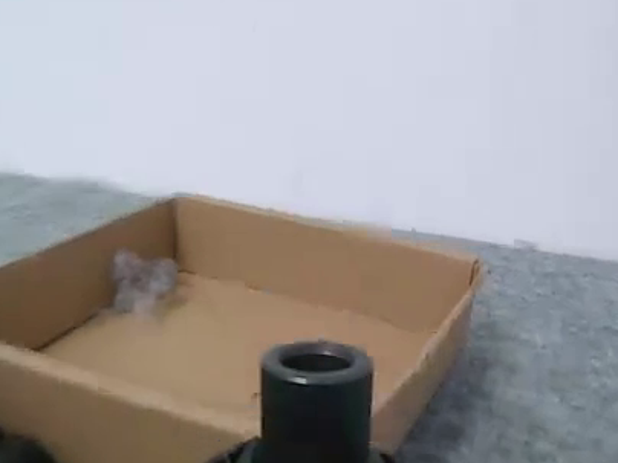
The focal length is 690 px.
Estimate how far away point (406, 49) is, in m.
0.382
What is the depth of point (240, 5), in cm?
39.6
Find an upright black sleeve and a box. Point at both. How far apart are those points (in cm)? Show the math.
Upright black sleeve: at (315, 440), depth ≈ 11.1 cm
Box: at (22, 372), depth ≈ 19.7 cm
Difference in the image plane ≈ 8.9 cm
Depth difference = 19.7 − 11.1 = 8.6 cm
Straight-line distance = √(difference in the image plane² + depth difference²) = √(8.9² + 8.6²) = 12.4 cm
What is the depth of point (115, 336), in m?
0.292
